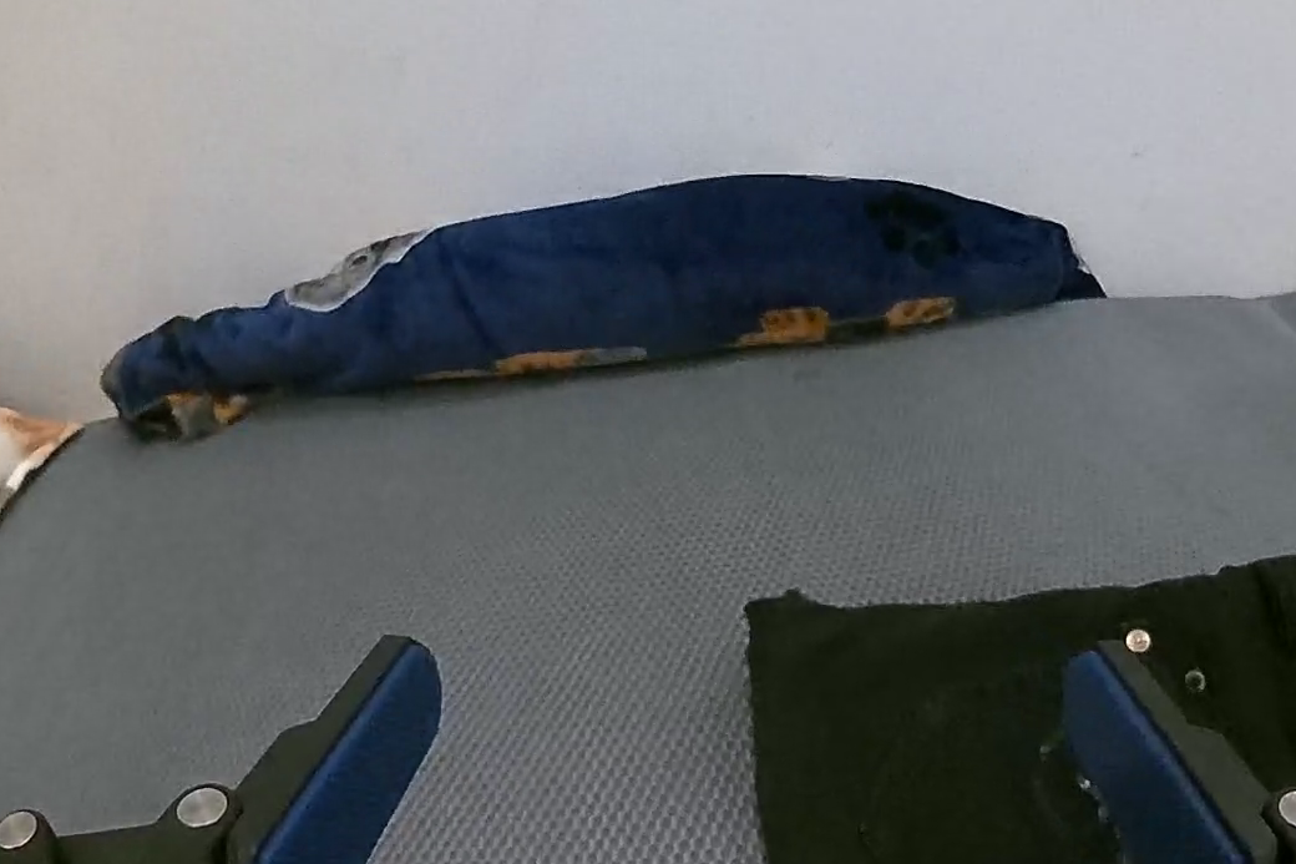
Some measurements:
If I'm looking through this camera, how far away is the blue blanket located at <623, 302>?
About 52.2 cm from the camera.
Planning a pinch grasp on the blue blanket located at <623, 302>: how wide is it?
About 12.2 cm, judging by the image.
